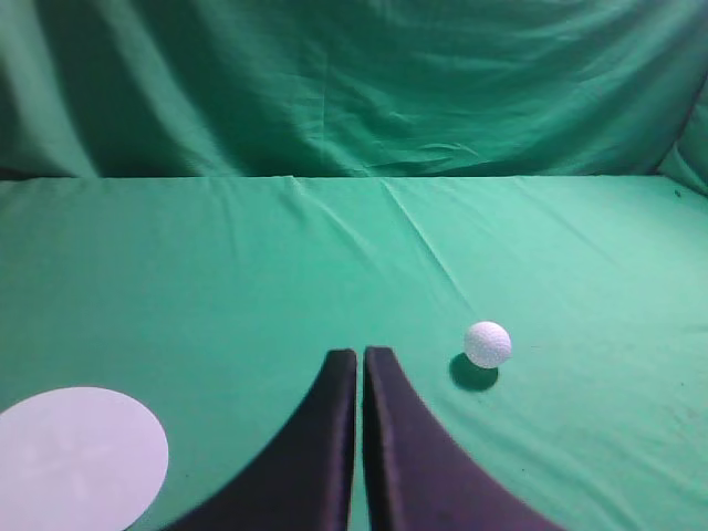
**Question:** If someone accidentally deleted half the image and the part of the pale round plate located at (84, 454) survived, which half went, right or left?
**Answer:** Right.

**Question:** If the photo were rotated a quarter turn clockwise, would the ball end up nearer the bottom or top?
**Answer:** Bottom.

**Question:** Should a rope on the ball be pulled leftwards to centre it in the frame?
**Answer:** Yes.

